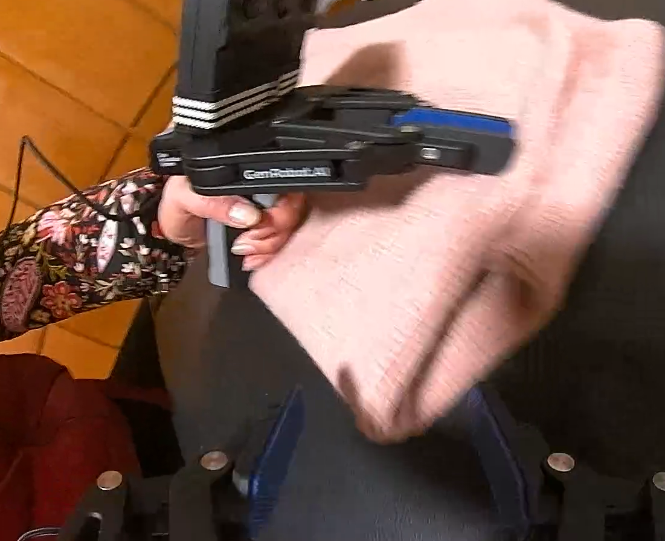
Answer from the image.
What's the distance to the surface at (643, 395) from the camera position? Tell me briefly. It's 91mm away.
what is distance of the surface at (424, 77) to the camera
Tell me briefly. 209mm or so.
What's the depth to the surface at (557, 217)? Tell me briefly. Depth: 120mm.
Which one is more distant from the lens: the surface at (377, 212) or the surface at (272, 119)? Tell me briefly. The surface at (377, 212).
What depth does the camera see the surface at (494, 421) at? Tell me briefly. Depth: 84mm.
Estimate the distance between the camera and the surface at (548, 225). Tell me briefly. 121mm, roughly.
